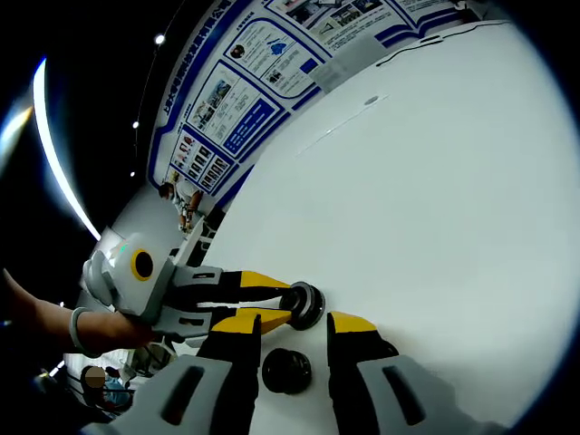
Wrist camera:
**Question:** Who is nearer to the camera, the spot at pixel column 377, row 126 or the clamped wheel @ column 305, row 305?
Options: the clamped wheel @ column 305, row 305 | the spot at pixel column 377, row 126
**Answer:** the clamped wheel @ column 305, row 305

**Question:** Is the distance from the camera to the spot at pixel column 196, row 116 greater than the distance to the spot at pixel column 149, row 301?
Options: No | Yes
**Answer:** Yes

**Question:** For this image, is the spot at pixel column 291, row 216 less than 50 cm away from the camera?
Options: No | Yes
**Answer:** Yes

**Question:** camera to the spot at pixel column 357, row 243 distance pls
Options: 17 cm | 44 cm | 10 cm | 27 cm
**Answer:** 17 cm

**Question:** Tell me how far into the scene the spot at pixel column 213, row 159 sits, measured from the camera.
Options: 274 cm | 796 cm | 467 cm
**Answer:** 274 cm

